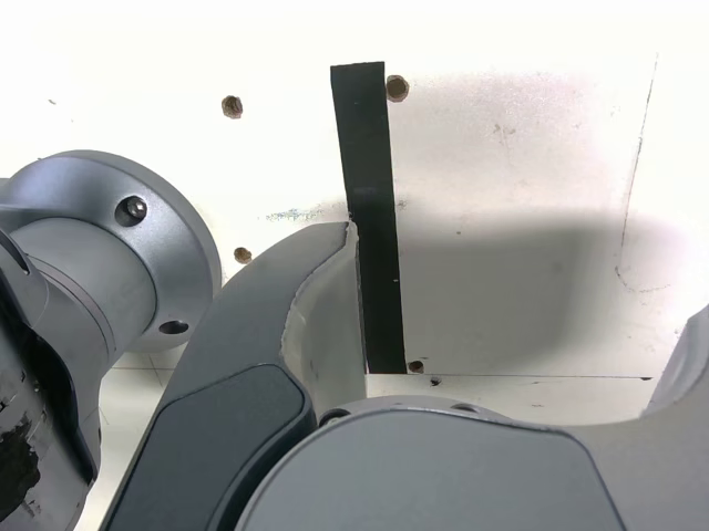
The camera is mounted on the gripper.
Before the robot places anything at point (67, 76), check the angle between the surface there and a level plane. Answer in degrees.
0

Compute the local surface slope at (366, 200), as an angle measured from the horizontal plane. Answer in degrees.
0

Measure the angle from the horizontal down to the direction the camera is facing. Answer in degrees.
59

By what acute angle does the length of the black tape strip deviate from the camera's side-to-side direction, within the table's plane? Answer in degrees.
83

